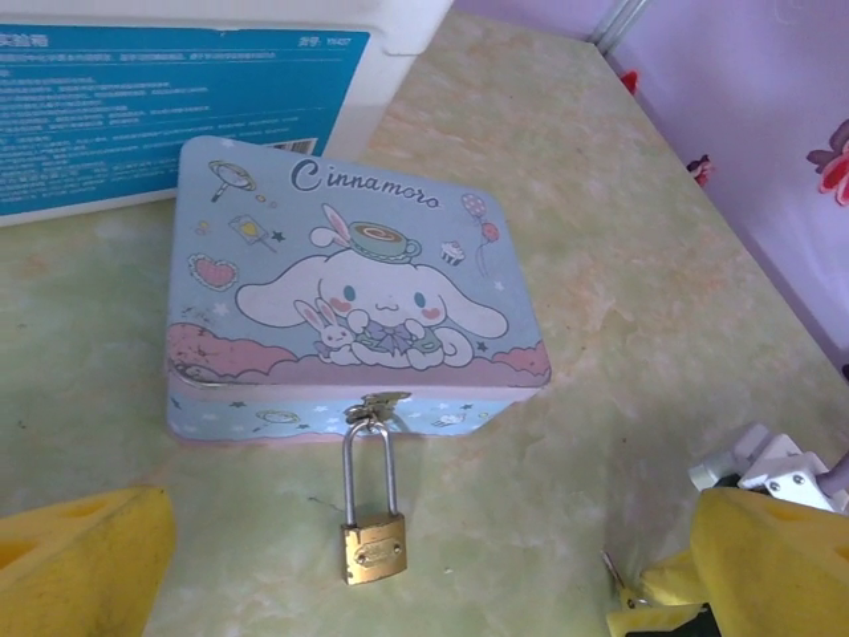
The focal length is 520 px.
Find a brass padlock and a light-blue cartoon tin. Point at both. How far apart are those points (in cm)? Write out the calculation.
Brass padlock: at (376, 540), depth ≈ 23.6 cm
Light-blue cartoon tin: at (334, 282), depth ≈ 23.2 cm
Difference in the image plane ≈ 11.9 cm
Depth difference = 23.6 - 23.2 = 0.4 cm
Distance = √(difference in the image plane² + depth difference²) = √(11.9² + 0.4²) = 11.9 cm
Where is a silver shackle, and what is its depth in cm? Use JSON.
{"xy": [369, 424], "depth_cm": 24.4}
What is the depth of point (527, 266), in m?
0.414
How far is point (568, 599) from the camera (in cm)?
28.1
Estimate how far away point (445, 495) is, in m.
0.283
